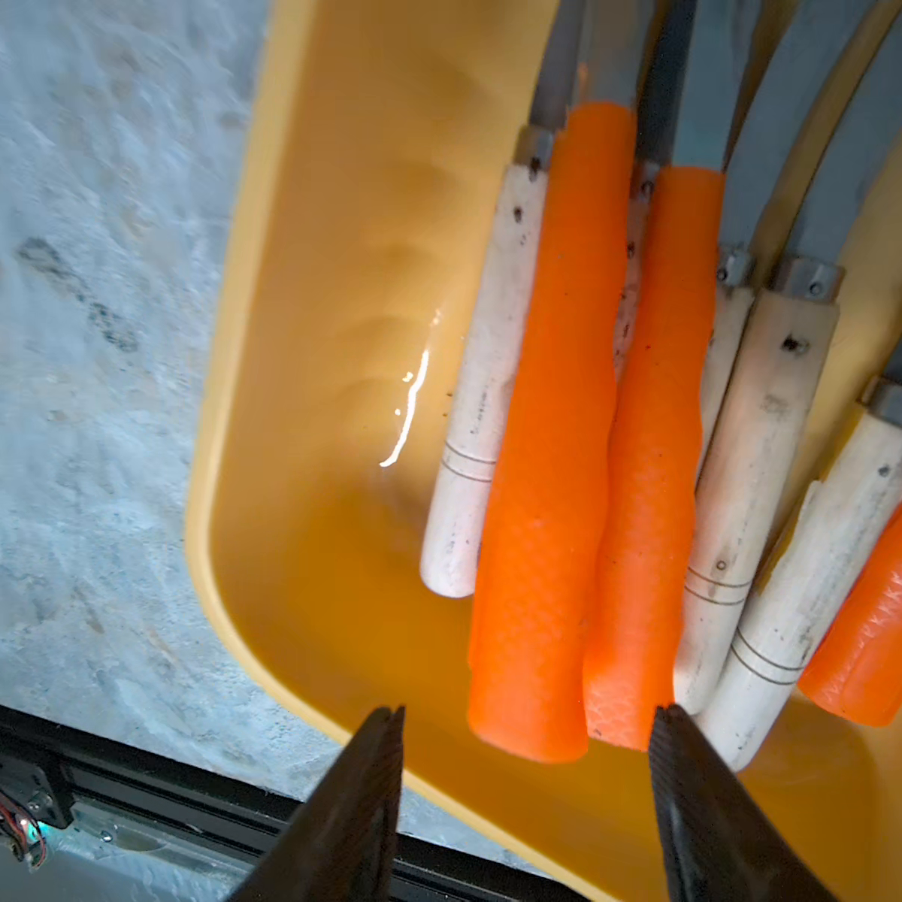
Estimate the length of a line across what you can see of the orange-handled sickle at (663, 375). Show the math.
Real size ≈ 14.7 cm
Endpoints: (621, 745), (687, 167)
Size in the image = sqrt((687 - 621)^2 + (745 - 167)^2) = 582 px
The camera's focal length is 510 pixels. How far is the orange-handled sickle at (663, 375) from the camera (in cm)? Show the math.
Depth = focal length * real size / size in the image = 510 * 14.7 / 582 = 12.9 cm
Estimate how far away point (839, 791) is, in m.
0.190
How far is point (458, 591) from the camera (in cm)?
17.6
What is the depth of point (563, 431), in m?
0.121
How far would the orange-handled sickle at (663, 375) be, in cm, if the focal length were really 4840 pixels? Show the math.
Depth = focal length * real size / size in the image = 4840 * 14.7 / 582 = 122.2 cm
